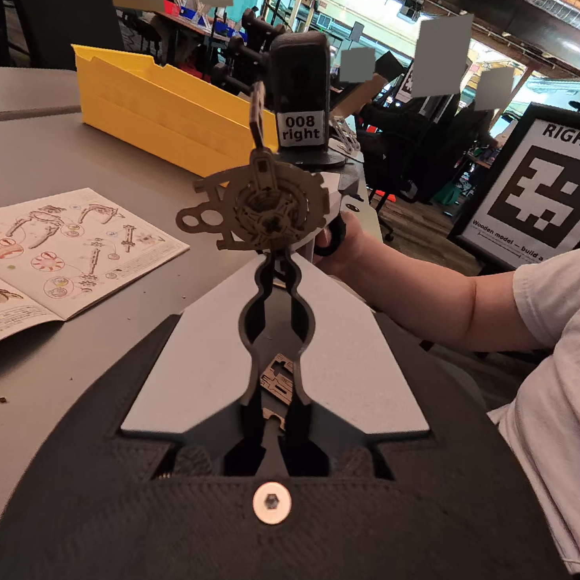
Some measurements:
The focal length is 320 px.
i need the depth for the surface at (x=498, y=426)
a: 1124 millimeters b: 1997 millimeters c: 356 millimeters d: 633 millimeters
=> c
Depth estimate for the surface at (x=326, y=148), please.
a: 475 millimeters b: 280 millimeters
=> b
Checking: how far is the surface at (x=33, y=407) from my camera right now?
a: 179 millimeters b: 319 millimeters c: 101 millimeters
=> a
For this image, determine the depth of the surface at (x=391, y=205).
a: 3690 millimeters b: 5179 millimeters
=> a
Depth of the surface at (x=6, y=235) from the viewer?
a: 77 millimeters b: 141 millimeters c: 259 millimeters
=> c
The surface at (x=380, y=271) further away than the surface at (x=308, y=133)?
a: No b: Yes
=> b
